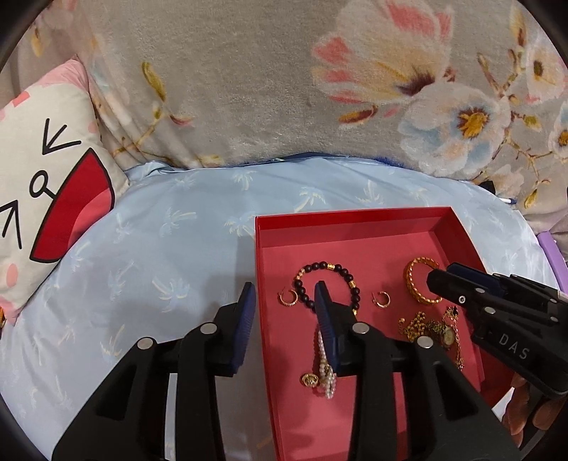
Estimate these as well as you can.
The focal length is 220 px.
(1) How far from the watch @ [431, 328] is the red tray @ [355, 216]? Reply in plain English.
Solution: The real-world distance between the red tray @ [355, 216] and the watch @ [431, 328] is approximately 146 millimetres.
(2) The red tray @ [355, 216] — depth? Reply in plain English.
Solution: The distance between the lens and the red tray @ [355, 216] is 213 millimetres.
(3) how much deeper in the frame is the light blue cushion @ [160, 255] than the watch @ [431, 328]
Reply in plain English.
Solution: Behind the watch @ [431, 328], at a greater camera distance, sits the light blue cushion @ [160, 255], by 54 millimetres.
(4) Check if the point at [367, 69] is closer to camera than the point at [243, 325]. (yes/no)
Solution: No
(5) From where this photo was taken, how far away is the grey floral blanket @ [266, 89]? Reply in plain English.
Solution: The distance from the camera to the grey floral blanket @ [266, 89] is 238 millimetres.
